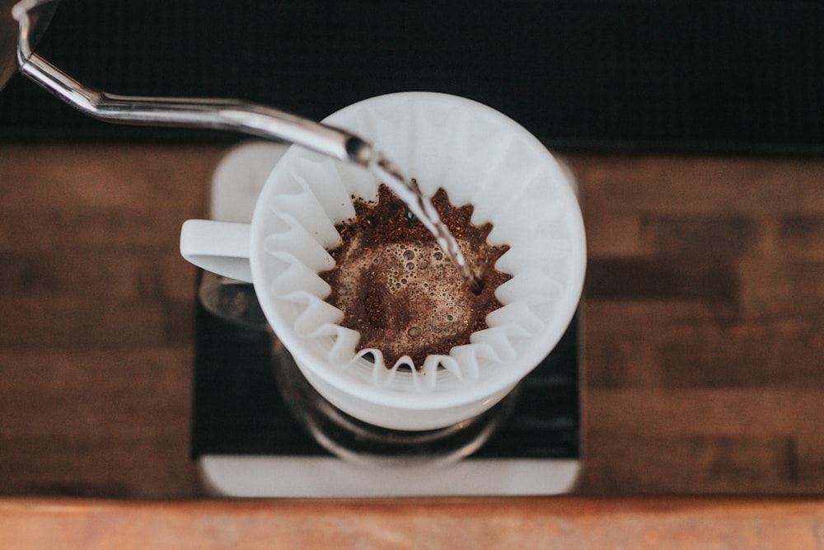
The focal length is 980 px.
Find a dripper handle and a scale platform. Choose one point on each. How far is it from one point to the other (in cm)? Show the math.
Dripper handle: at (217, 247), depth ≈ 31.5 cm
Scale platform: at (306, 468), depth ≈ 42.3 cm
Offset in the image plane ≈ 9.4 cm
Depth offset = 42.3 − 31.5 = 10.8 cm
Total distance = √(offset in the image plane² + depth offset²) = √(9.4² + 10.8²) = 14.3 cm
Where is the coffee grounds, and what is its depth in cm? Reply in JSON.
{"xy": [410, 279], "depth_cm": 36.0}
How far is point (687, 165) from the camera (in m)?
0.530
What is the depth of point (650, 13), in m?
0.534
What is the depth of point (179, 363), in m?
0.508
